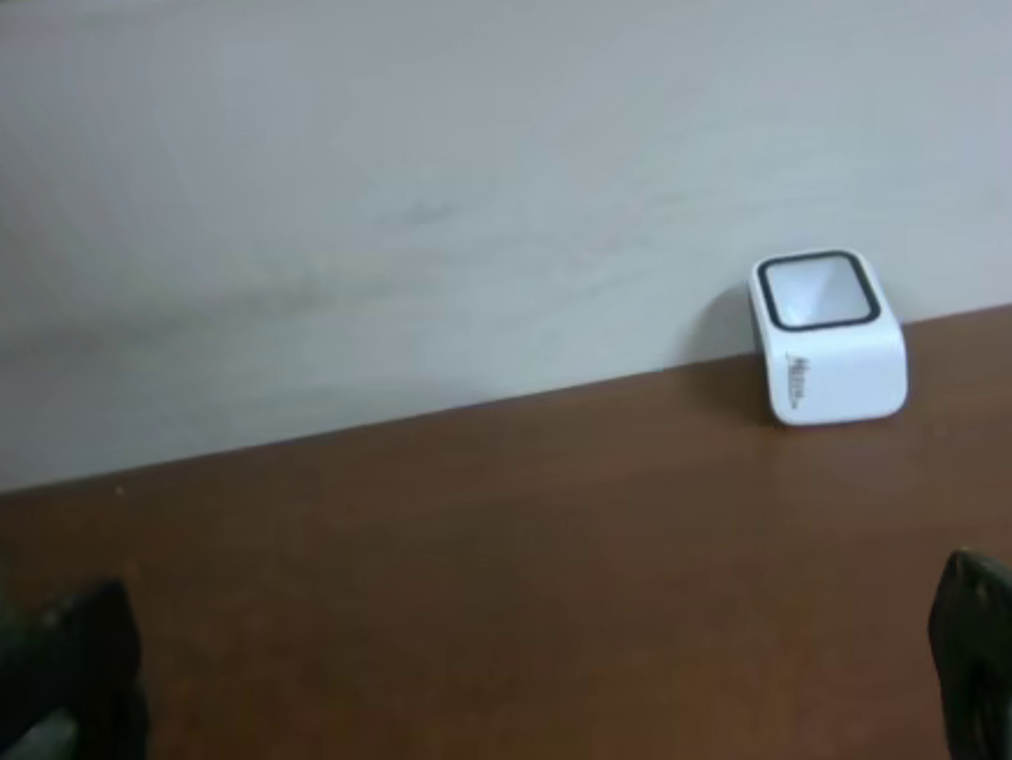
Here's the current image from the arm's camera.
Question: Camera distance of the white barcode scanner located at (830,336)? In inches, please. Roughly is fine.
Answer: Looks like 20 inches.

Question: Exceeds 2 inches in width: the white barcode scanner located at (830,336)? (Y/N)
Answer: Y

